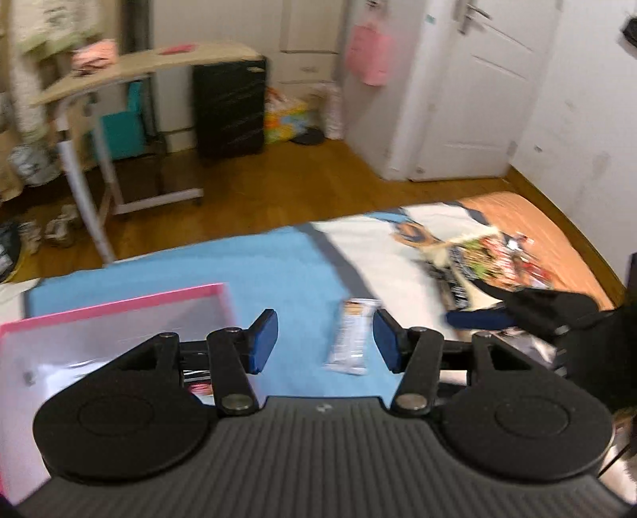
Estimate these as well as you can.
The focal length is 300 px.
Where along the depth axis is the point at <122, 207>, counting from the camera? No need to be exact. 0.96 m
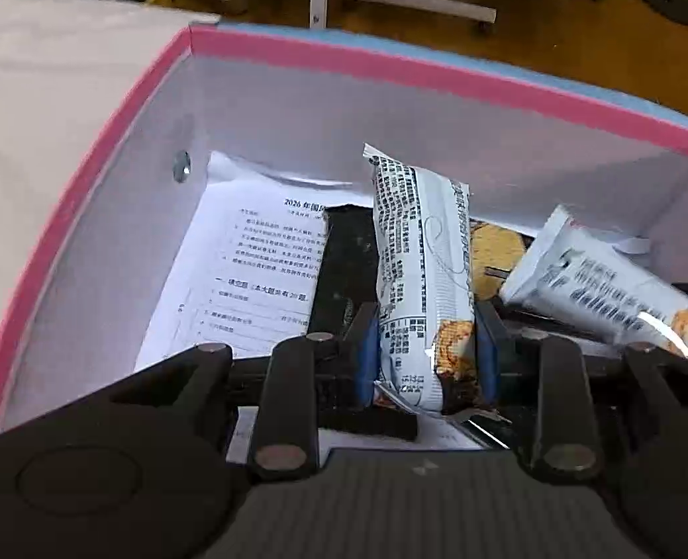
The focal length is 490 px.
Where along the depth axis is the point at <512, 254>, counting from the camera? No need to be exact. 0.27 m
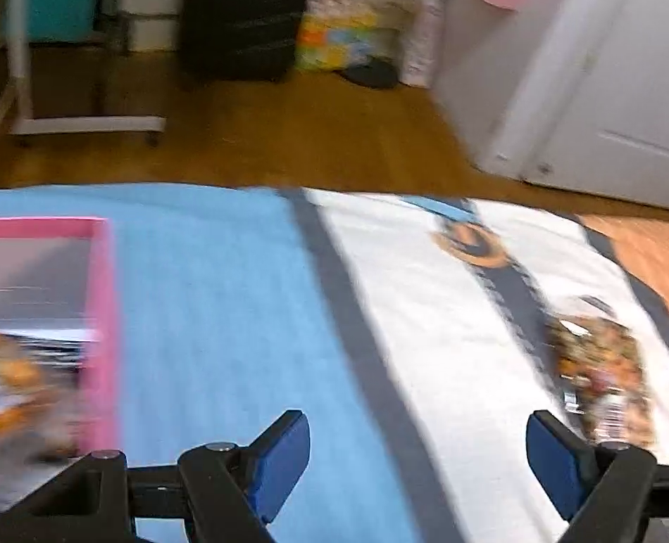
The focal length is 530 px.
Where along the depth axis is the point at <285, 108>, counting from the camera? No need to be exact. 1.42 m
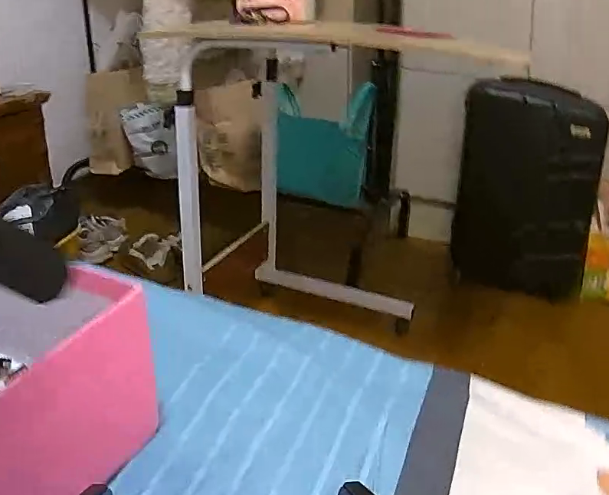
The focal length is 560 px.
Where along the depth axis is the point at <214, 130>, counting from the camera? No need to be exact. 1.47 m
